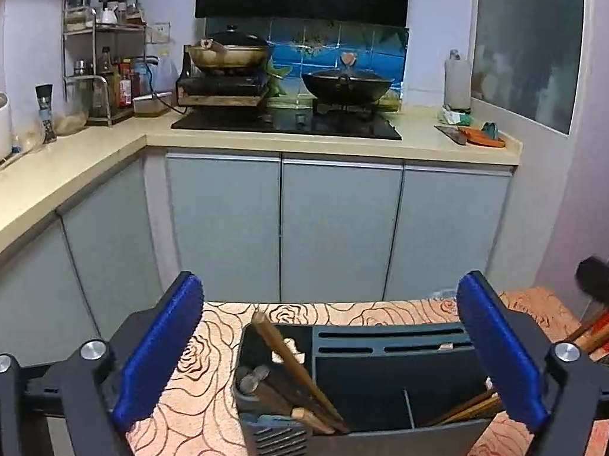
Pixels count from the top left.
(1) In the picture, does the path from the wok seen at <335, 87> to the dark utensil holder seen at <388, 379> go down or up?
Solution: Down.
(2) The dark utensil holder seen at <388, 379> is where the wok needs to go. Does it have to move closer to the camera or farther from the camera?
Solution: Closer.
